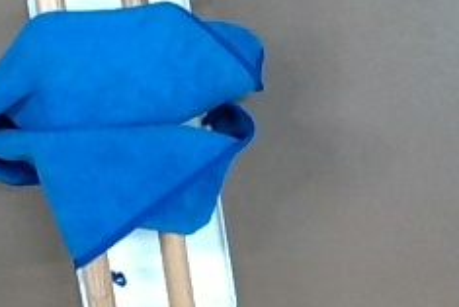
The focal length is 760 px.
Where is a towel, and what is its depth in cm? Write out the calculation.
Position in the image: (83, 108)
Endpoints: (16, 38), (219, 191)
Size in the image = sqrt((219 - 16)**2 + (191 - 38)**2) = 254 px
Physical size ~ 13.2 cm
Distance from the camera = focal length * physical size / size in the image = 760 * 13.2 / 254 = 39.5 cm
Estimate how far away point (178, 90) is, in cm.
40.0
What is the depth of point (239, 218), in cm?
52.5
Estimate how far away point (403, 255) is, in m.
0.53
